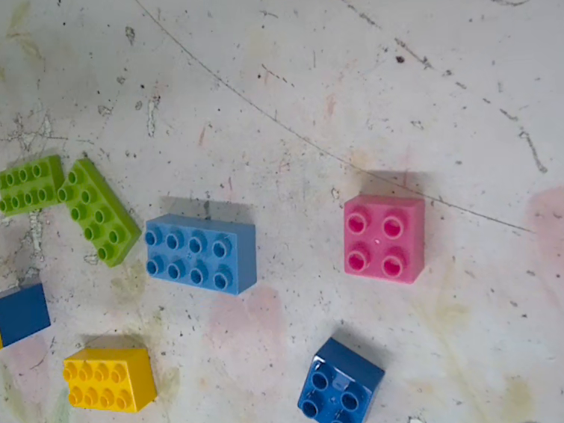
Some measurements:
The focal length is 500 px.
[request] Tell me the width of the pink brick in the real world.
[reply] About 3 centimeters
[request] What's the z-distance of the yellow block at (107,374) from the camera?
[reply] About 33 centimeters
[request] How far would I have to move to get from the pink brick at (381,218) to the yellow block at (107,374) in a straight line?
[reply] About 22 centimeters
